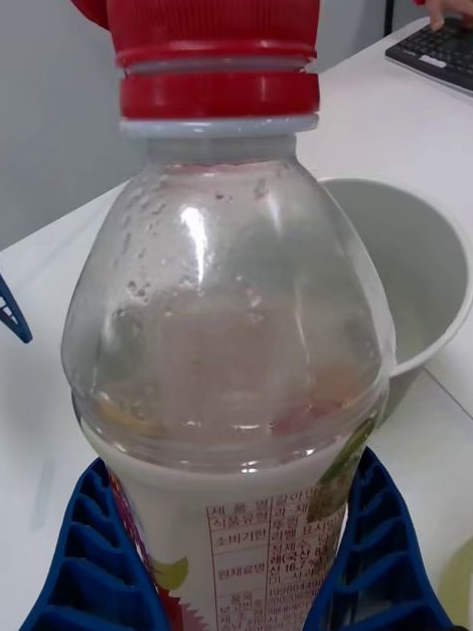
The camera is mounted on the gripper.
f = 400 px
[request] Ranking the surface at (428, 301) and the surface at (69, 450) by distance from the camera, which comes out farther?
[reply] the surface at (69, 450)
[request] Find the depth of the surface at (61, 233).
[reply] 79.0 centimeters
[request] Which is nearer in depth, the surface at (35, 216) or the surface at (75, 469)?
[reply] the surface at (75, 469)
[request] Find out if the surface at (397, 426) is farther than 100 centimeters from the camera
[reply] no
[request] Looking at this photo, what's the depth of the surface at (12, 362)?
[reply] 62.8 centimeters
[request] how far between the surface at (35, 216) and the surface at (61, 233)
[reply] 95.7 centimeters
